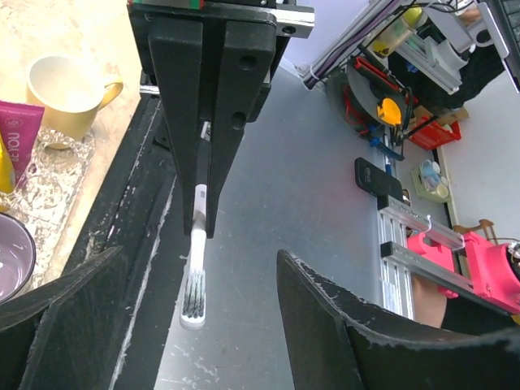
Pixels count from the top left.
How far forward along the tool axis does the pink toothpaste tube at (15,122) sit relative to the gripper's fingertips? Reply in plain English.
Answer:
In the pointing direction, the distance still to close between the jaws and the pink toothpaste tube at (15,122) is 18 cm.
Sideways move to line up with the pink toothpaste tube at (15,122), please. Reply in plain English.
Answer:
Measured sideways from the fingers, the position of the pink toothpaste tube at (15,122) is 18 cm to the left.
